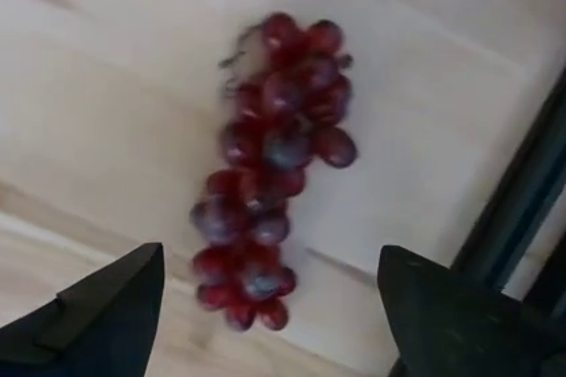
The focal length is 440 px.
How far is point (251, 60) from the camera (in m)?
0.210
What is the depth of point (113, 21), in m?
0.200
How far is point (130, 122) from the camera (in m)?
0.211
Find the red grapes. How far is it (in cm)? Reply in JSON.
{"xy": [269, 164], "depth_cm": 17.5}
